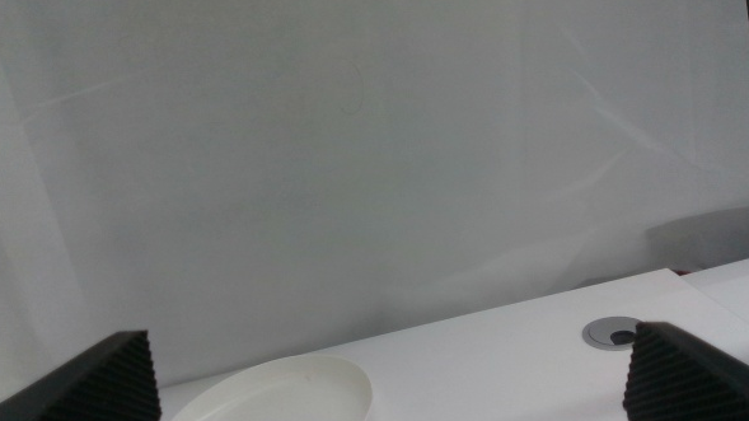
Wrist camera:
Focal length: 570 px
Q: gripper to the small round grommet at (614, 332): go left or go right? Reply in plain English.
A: Right, judging by the image.
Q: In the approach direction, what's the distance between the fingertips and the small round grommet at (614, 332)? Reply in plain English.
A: Still 344 mm.
